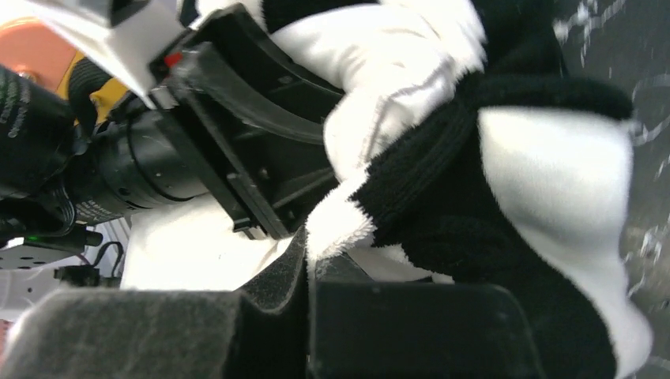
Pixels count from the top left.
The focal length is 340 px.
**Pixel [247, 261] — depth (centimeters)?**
19.3

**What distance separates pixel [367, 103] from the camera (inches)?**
5.3

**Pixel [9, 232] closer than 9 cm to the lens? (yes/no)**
No.

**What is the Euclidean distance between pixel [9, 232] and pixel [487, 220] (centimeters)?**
24.8

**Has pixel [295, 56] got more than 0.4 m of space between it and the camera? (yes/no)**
No.

